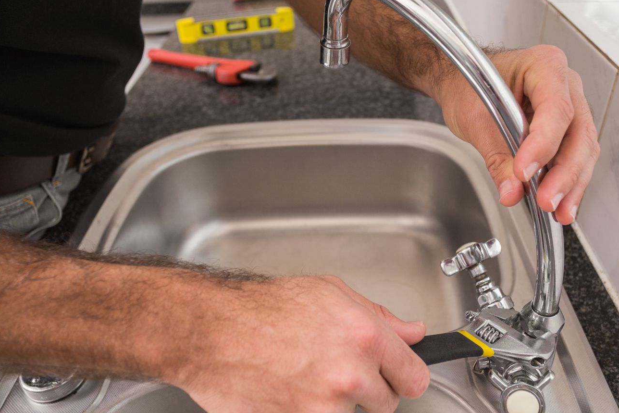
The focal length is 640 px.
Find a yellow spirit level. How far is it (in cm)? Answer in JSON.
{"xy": [234, 25], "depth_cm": 96.4}
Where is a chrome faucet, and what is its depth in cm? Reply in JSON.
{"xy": [497, 318], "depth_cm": 46.1}
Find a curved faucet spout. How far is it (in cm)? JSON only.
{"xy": [477, 81], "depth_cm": 38.2}
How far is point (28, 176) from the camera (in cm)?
61.5
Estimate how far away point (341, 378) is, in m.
0.379
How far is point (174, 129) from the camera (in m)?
0.757
